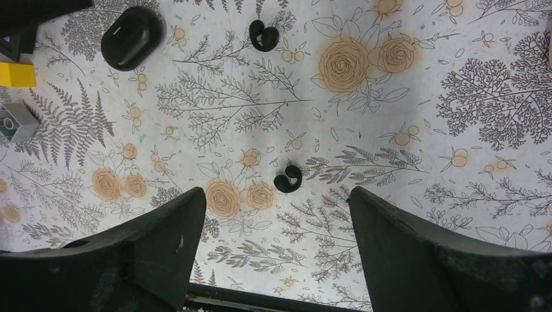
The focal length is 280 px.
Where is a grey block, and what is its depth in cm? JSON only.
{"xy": [19, 123], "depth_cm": 30.6}
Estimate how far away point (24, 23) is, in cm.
16.2
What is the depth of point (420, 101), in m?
0.223
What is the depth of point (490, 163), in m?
0.221
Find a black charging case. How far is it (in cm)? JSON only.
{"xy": [131, 39], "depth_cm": 25.3}
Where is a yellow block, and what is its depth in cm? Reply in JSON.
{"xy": [16, 73], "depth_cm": 29.7}
